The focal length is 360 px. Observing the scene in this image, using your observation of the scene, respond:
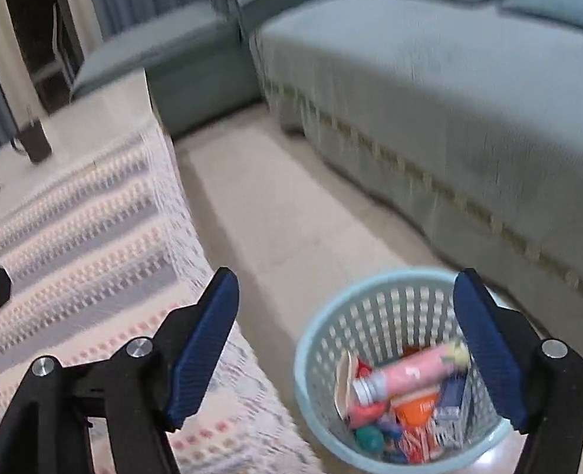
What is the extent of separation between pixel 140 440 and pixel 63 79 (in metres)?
3.630

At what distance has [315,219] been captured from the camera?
0.950m

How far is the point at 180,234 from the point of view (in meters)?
0.397

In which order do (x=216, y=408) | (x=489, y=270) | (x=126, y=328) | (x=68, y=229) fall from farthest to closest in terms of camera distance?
(x=489, y=270), (x=68, y=229), (x=126, y=328), (x=216, y=408)

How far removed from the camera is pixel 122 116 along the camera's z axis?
76.7 centimetres

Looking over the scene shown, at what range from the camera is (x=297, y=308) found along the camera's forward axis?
77.5cm

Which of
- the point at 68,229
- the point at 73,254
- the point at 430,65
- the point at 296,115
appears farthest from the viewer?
the point at 296,115

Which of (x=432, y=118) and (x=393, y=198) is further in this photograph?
(x=393, y=198)

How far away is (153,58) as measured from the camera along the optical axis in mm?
1177

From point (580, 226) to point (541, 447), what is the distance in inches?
18.47

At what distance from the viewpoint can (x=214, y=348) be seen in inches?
3.98

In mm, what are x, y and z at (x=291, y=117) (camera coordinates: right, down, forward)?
(-6, -392, 1159)

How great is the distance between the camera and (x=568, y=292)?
441mm

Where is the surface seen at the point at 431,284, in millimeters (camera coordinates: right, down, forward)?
(183, 67, 456)

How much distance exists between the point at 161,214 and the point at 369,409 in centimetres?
37.6

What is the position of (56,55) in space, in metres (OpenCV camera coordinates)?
(-2.198, -1.480, 2.457)

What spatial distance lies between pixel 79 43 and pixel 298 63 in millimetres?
1828

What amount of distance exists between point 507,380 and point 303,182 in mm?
1016

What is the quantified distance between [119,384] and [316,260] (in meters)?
0.787

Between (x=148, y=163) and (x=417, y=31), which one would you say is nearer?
(x=148, y=163)

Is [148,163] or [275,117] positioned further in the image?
[275,117]

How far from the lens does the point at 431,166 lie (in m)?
0.618

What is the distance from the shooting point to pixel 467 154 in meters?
0.515
